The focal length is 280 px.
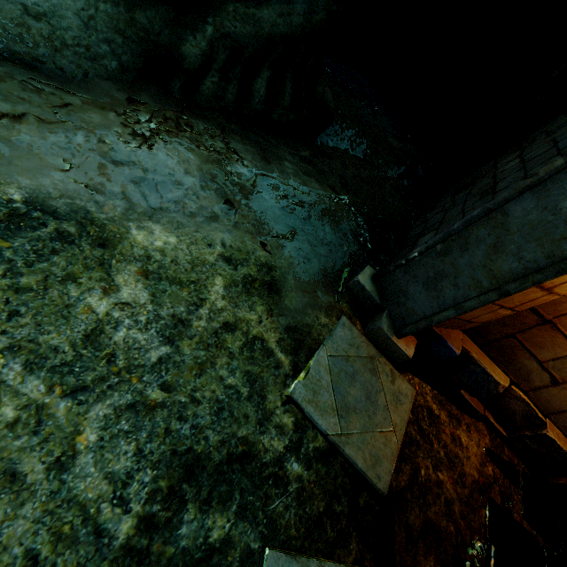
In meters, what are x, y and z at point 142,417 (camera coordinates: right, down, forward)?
(-0.86, 0.81, 1.72)

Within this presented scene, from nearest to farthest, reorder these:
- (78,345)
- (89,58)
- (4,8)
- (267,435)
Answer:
(78,345)
(267,435)
(4,8)
(89,58)

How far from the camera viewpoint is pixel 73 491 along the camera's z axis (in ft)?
4.75

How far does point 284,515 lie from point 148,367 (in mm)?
1332

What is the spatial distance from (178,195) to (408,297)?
2462 mm

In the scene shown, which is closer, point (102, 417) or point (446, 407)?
point (102, 417)

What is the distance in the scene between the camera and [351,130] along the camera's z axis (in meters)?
5.72

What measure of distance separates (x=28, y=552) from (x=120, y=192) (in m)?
2.25

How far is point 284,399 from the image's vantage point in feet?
7.30

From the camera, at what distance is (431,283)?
8.96ft

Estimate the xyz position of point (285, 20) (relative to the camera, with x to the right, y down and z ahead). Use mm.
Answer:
(26, -3136, 3385)

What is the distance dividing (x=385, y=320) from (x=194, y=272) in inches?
76.9

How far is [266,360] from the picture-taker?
229cm

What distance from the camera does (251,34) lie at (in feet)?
11.2

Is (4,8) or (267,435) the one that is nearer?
(267,435)

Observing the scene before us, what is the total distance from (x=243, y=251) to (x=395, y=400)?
2.07 meters

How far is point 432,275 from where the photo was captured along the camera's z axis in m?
2.73

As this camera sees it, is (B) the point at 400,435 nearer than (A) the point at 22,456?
No

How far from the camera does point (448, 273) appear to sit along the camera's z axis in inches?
103

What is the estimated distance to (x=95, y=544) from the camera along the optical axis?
1.41m

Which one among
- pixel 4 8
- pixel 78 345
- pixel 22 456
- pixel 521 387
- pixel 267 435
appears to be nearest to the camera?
pixel 22 456

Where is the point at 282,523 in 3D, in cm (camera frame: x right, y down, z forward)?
(-1, 157, 185)

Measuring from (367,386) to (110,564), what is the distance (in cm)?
211
